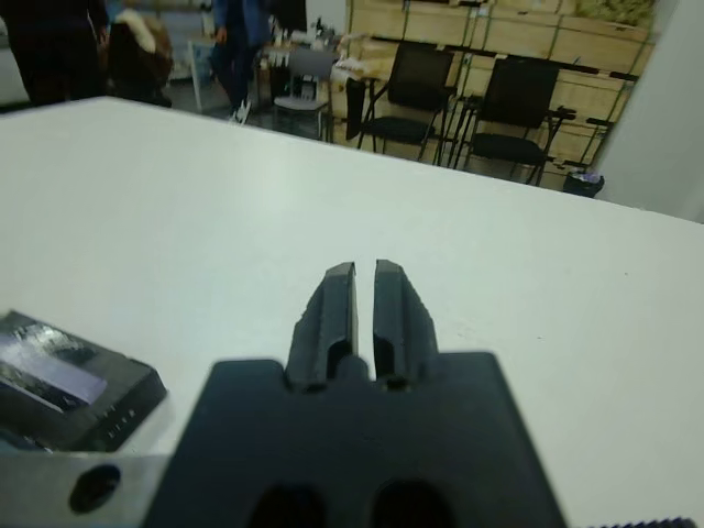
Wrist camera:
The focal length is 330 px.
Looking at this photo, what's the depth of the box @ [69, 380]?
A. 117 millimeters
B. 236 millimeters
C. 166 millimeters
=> C
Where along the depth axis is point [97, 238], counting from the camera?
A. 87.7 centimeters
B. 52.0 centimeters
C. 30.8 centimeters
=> C
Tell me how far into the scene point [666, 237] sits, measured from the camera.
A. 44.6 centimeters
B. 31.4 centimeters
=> A
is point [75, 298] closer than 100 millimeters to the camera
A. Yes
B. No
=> B
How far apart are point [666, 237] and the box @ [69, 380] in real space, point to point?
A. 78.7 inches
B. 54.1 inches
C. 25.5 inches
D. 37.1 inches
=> C
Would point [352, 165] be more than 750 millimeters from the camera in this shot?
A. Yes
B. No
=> B
